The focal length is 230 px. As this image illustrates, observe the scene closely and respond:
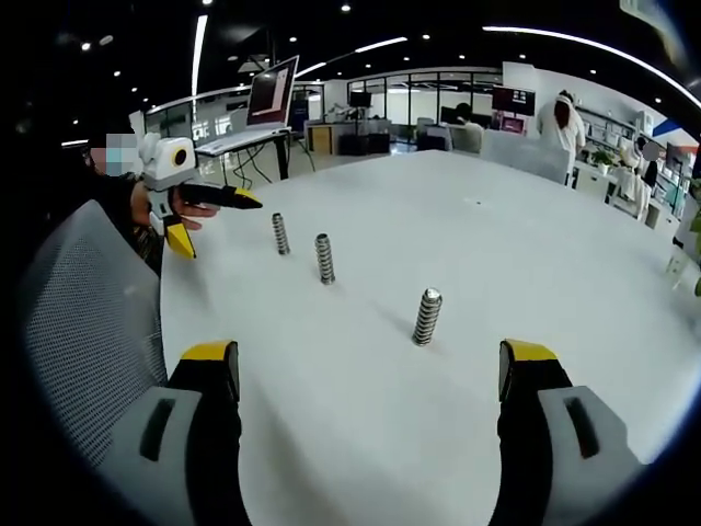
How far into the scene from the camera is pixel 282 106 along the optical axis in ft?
1.956

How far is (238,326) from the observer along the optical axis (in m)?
0.214

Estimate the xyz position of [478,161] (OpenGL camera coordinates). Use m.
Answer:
(0.601, 0.465, -1.006)

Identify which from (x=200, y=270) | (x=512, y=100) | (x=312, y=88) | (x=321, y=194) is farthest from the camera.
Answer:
(x=312, y=88)

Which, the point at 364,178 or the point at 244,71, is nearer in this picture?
the point at 364,178

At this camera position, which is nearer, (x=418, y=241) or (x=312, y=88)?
(x=418, y=241)

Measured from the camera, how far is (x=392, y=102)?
16.919 feet

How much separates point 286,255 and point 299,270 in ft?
0.155

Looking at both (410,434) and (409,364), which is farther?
(409,364)

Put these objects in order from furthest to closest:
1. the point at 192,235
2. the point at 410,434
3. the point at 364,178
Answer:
1. the point at 364,178
2. the point at 192,235
3. the point at 410,434

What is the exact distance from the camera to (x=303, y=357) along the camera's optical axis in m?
0.185

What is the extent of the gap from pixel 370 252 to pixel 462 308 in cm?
15.7

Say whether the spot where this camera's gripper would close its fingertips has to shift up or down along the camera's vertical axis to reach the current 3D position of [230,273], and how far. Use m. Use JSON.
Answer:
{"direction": "up", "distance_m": 0.033}

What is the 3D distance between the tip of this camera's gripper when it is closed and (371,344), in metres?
0.076

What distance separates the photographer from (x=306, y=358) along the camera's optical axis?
184mm

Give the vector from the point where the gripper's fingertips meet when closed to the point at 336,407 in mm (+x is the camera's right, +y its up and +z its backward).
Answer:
(-21, -53, -20)

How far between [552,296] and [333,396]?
0.294m

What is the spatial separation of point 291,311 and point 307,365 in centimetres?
7.1

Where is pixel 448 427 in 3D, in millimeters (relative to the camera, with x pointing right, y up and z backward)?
(64, -125, -123)

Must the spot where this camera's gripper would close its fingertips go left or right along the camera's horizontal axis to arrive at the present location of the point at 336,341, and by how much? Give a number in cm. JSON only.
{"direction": "left", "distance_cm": 2.5}

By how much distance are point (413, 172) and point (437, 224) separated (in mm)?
401

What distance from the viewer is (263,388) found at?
0.155 metres

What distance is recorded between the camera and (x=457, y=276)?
281 mm

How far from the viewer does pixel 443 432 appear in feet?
0.395

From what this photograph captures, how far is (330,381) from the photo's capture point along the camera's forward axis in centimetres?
16.5

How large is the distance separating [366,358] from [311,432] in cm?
8.0

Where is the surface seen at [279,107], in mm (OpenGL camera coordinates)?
(-254, 463, -605)
